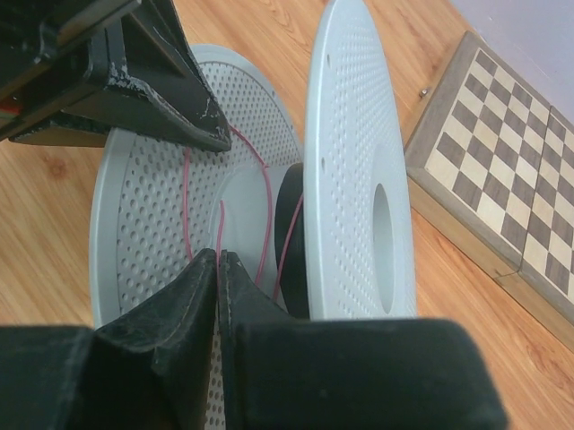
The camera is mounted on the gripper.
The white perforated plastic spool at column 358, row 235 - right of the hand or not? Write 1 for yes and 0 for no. 1
